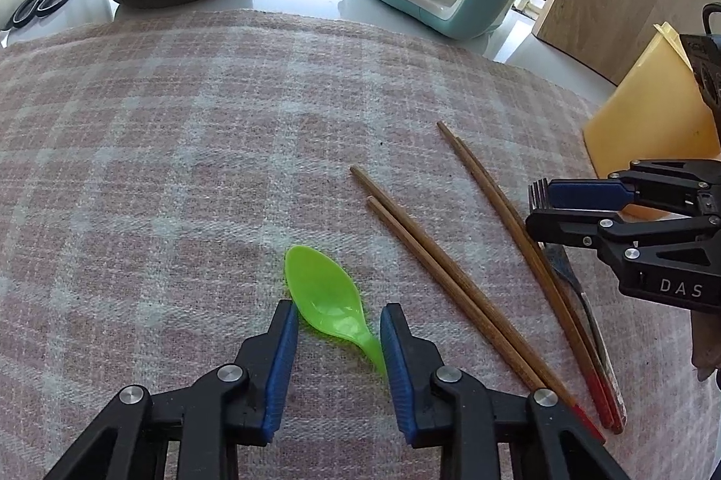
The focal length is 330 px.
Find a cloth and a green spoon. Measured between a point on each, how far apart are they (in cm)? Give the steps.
Cloth: pixel (110, 190), depth: about 13.2 cm
Green spoon: pixel (324, 292), depth: about 12.9 cm
Difference across the image: about 11.3 cm
Depth difference = 13.2 - 12.9 = 0.3 cm
Straight-line distance = sqrt(difference across the image^2 + depth difference^2) = sqrt(11.3^2 + 0.3^2) = 11.3 cm
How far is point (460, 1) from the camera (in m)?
0.186
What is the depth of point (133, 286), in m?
0.117
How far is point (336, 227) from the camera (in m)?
0.146
